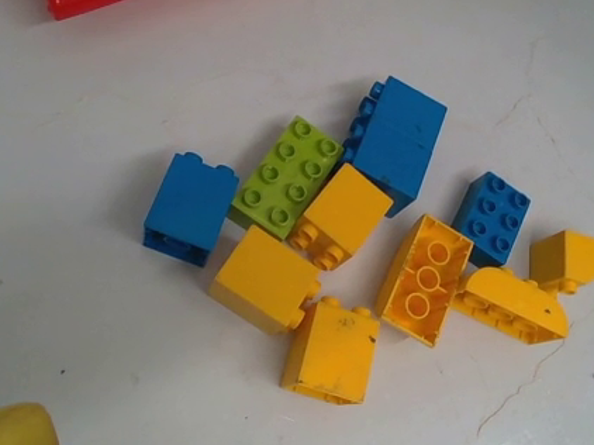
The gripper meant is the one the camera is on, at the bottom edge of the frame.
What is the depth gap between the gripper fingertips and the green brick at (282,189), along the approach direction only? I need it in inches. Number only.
7.4
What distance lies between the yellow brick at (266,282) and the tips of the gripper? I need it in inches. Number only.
6.1
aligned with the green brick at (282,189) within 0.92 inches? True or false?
False
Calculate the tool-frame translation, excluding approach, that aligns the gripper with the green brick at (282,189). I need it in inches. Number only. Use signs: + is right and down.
-0.9, 1.3
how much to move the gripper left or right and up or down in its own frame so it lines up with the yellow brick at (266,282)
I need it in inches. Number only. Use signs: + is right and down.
-1.1, 2.3
